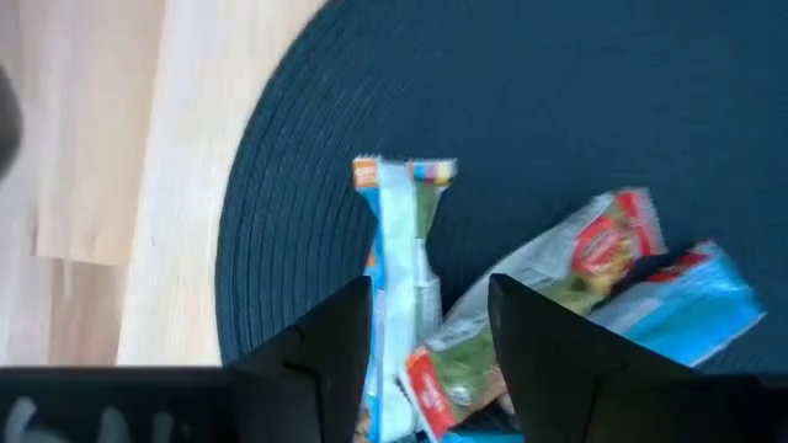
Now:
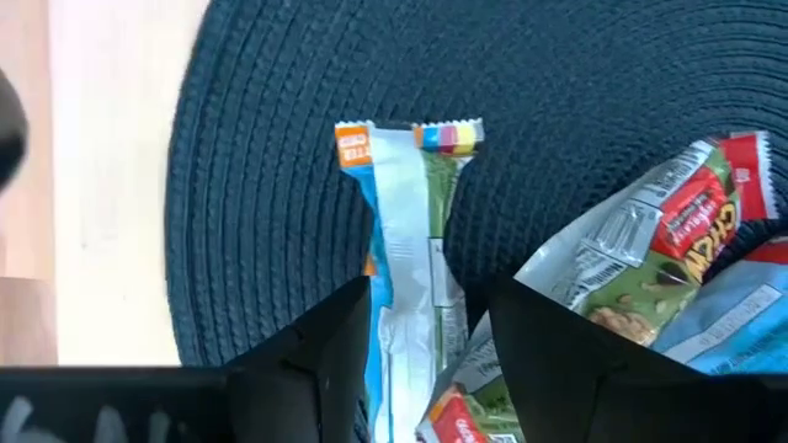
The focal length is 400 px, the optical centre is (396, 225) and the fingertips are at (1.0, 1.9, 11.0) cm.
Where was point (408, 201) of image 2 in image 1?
[402, 213]
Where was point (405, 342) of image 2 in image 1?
[392, 316]
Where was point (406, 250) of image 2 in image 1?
[398, 246]
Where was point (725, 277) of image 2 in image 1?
[626, 291]
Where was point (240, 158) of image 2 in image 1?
[281, 181]
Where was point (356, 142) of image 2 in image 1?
[367, 171]
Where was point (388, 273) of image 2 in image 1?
[384, 263]
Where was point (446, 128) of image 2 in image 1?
[430, 166]
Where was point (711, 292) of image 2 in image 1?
[615, 301]
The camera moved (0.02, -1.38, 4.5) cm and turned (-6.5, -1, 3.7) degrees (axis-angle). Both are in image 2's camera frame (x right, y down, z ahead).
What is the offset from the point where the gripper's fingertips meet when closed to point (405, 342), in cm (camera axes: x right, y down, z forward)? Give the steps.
In image 1: (392, 316)
Lens distortion: small
With the camera's turn undone = (392, 316) rotated by (6.5, 1, -3.7) degrees = (403, 269)
Shift in y = 269 - 342 = -73 px
Pixels from centre = 269 - 225 = 44 px
Depth = (focal length * move down - pixels from centre * move ahead) / shift = (400 * (-1.38) - 44 * 4.5) / (-73) = (-552 - 198) / (-73) = -750 / (-73) = 10.3 cm
Right of the camera = (x - centre x) * depth / focal length = (405 - 396) * 10.3 / 400 = 0.2 cm
Down from the camera = (y - centre y) * depth / focal length = (342 - 225) * 10.3 / 400 = 3.0 cm
Offset = (right, down, depth) - fingertips = (0.2, 3.0, 10.3) - (1.0, 1.9, 11.0) = (-0.8, 1.1, -0.7) cm
If I closed now, would that point be between the fingertips? yes
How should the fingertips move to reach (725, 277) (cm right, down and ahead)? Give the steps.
In image 1: (626, 291)
Lens distortion: small
With the camera's turn undone = (626, 291) rotated by (6.5, 1, -3.7) degrees = (635, 230)
Shift in x = 635 - 725 = -90 px
Pixels from centre = 635 - 396 = 239 px
Depth = (focal length * move right - pixels from centre * move ahead) / shift = (400 * 0.02 - 239 * 4.5) / (-90) = (8 - 1075.5) / (-90) = -1067.5 / (-90) = 11.9 cm
Right of the camera = (x - centre x) * depth / focal length = (725 - 396) * 11.9 / 400 = 9.8 cm
Down from the camera = (y - centre y) * depth / focal length = (277 - 225) * 11.9 / 400 = 1.5 cm
Offset = (right, down, depth) - fingertips = (9.8, 1.5, 11.9) - (1.0, 1.9, 11.0) = (8.8, -0.4, 0.9) cm
If I closed now, would that point be between the fingertips? no
